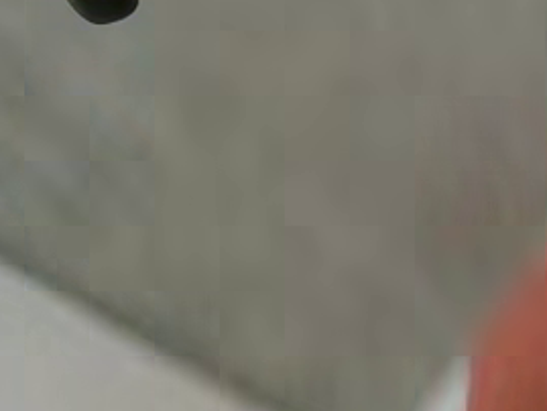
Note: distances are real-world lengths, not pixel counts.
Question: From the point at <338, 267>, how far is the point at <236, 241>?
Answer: Approximately 7.6 cm.

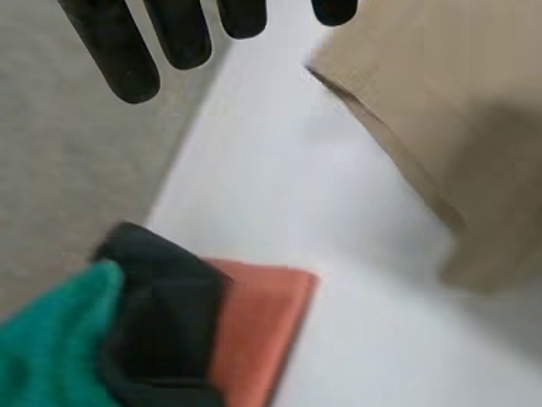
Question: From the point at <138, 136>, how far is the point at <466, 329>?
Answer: Approximately 49.7 cm.

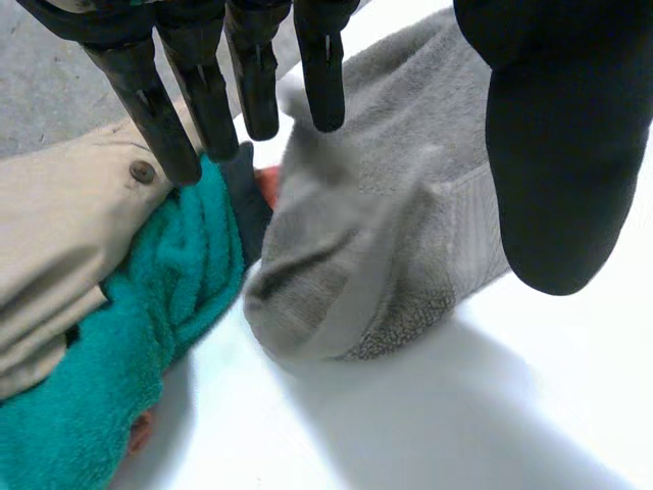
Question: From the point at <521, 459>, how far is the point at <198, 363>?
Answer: Approximately 19.7 cm.

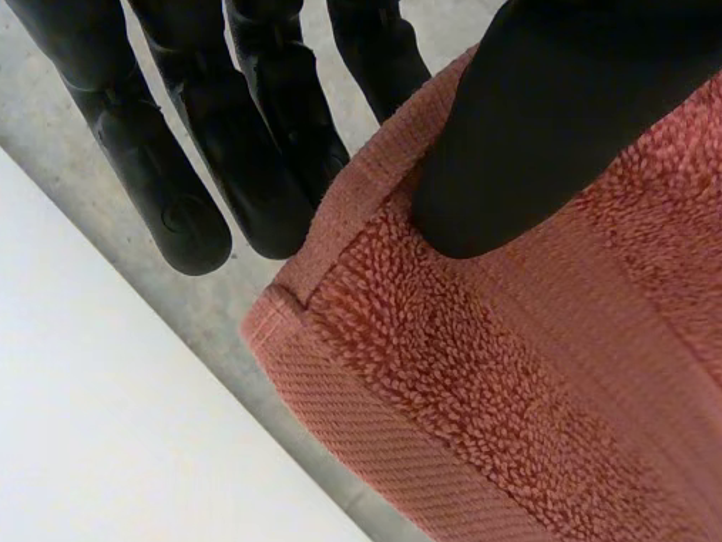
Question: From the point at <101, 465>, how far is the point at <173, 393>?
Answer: Approximately 12.5 cm.

